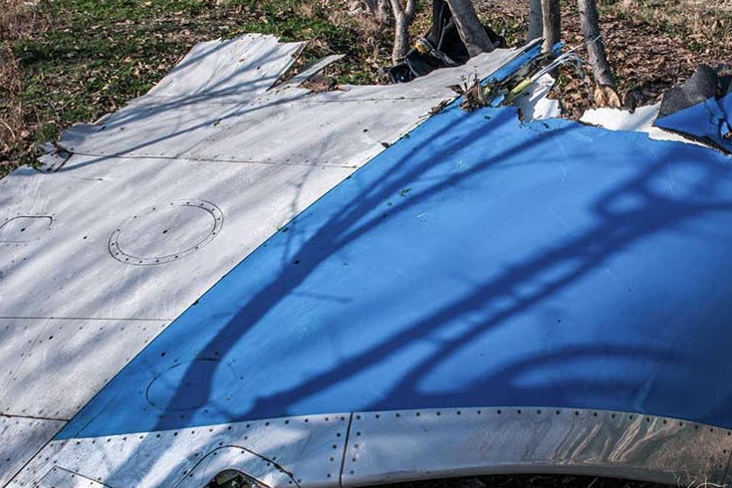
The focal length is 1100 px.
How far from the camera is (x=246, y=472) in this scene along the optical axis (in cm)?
341

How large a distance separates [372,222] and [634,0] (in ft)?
27.0

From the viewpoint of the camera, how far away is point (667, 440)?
11.0 feet

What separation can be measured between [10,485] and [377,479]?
47.9 inches

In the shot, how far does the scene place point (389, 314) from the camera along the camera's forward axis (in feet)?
12.0

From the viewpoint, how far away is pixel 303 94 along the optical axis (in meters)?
5.69

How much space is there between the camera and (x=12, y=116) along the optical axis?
8047mm

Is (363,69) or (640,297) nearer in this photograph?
(640,297)

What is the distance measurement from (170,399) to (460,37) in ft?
12.6

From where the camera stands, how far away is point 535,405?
11.0 ft

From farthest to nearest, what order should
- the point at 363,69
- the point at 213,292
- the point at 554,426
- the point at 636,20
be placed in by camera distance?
1. the point at 636,20
2. the point at 363,69
3. the point at 213,292
4. the point at 554,426

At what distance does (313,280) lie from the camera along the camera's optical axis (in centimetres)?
388

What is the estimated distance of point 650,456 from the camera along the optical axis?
11.0ft

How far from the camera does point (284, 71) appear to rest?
616cm

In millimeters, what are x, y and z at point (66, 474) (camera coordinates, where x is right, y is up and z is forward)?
(-938, -728, 3601)

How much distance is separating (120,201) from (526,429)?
2.33 m

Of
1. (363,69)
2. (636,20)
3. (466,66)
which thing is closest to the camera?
(466,66)

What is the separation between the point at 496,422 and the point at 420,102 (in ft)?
6.11

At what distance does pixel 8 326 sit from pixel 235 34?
249 inches

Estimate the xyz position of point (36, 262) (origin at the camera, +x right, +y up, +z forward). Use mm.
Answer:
(-1332, -75, 4660)

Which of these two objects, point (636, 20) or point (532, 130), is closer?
point (532, 130)

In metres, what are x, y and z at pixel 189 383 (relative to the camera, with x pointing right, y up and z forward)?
(-0.57, -0.46, 3.69)

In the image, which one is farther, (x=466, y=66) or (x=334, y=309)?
(x=466, y=66)
